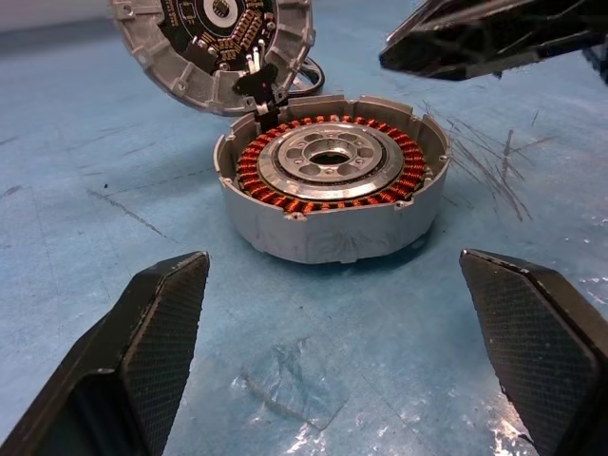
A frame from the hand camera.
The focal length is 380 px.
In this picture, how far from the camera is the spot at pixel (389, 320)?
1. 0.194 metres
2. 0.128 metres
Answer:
2
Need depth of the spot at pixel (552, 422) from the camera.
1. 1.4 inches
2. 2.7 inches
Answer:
2
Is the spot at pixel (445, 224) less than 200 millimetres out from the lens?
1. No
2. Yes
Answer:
2
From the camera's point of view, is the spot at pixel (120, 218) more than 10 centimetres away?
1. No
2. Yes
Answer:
2
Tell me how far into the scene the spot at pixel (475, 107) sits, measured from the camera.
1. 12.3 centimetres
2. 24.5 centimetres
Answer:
2
